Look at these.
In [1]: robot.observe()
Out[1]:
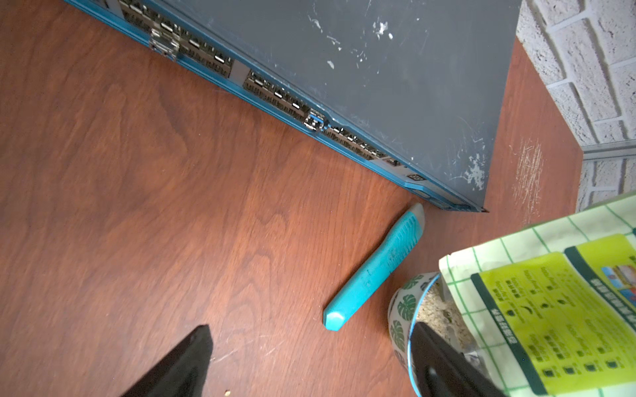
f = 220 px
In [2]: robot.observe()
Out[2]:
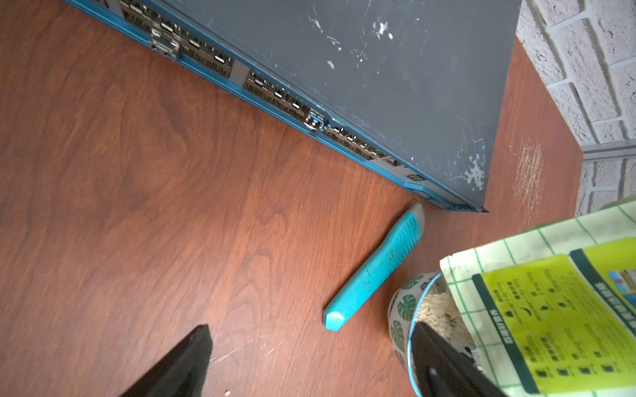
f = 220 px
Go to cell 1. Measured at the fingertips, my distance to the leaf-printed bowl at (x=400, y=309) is 148 mm.
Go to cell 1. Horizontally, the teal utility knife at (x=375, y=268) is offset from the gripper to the right.
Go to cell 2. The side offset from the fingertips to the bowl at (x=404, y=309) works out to 84 mm right.
